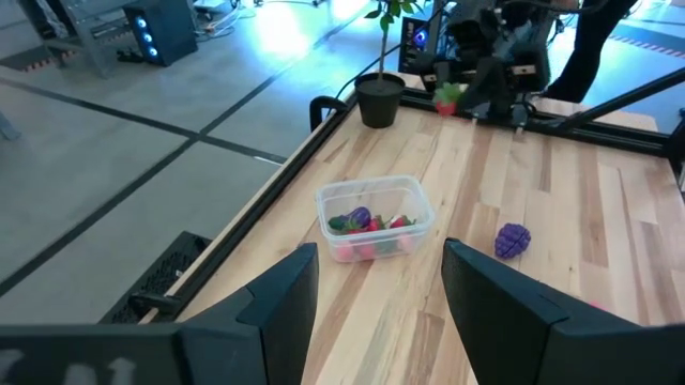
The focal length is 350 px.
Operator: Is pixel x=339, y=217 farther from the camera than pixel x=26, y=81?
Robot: No
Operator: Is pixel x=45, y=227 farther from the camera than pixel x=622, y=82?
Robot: No
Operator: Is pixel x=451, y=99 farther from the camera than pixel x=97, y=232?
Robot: No
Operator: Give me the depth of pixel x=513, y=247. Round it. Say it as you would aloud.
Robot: Fifty-five centimetres
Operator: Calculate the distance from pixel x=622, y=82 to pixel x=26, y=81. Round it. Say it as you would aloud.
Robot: Five hundred thirteen centimetres
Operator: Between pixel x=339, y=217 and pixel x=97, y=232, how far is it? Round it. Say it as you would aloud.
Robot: One hundred sixty-six centimetres
